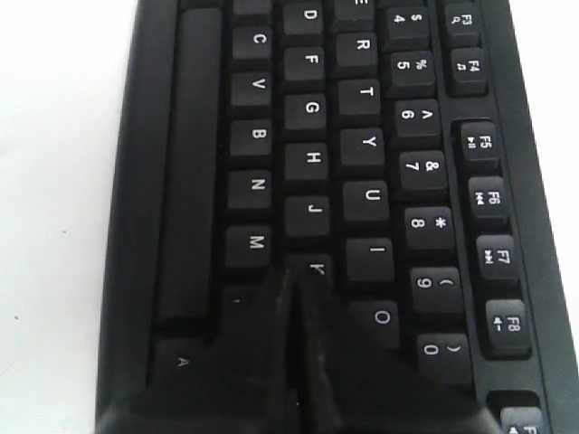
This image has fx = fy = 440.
[request] Depth-wise, which is further back, pixel (x=536, y=412) or pixel (x=77, y=197)?
Options: pixel (x=536, y=412) | pixel (x=77, y=197)
[reply] pixel (x=77, y=197)
[request] I want to know how far pixel (x=392, y=243) is from the camera.
Options: 56.8 centimetres | 14.0 centimetres | 6.9 centimetres | 28.2 centimetres
[reply] 14.0 centimetres
[request] I'm trying to figure out if pixel (x=18, y=123) or pixel (x=274, y=182) is closer to the camera. Which?
Options: pixel (x=18, y=123) | pixel (x=274, y=182)
[reply] pixel (x=274, y=182)
[request] Now find how far pixel (x=18, y=123) is from pixel (x=534, y=111).
Options: 11.3 centimetres | 35.4 centimetres | 62.6 centimetres | 20.0 centimetres
[reply] 20.0 centimetres
[request] what is the distance from camera to pixel (x=534, y=111) minus the distance to pixel (x=488, y=336)
Options: 7.7 centimetres | 3.8 centimetres | 1.8 centimetres | 15.9 centimetres
[reply] 3.8 centimetres
[request] what's the real distance pixel (x=488, y=336) to pixel (x=536, y=412)
Options: 2.3 centimetres | 4.2 centimetres | 7.6 centimetres
[reply] 2.3 centimetres
